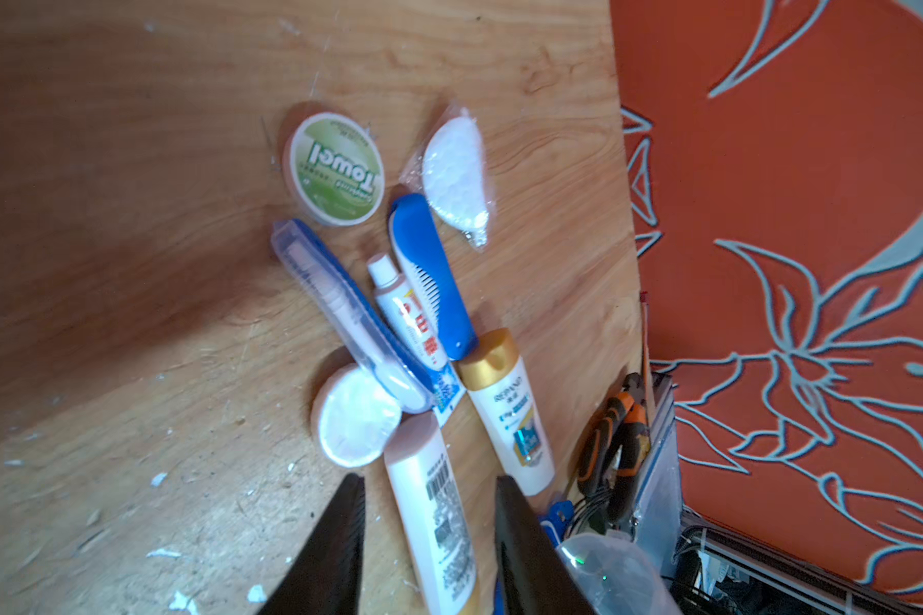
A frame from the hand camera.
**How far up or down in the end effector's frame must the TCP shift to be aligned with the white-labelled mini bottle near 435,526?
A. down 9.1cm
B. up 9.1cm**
A

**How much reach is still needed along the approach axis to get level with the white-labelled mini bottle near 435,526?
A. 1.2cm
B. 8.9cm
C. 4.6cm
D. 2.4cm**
C

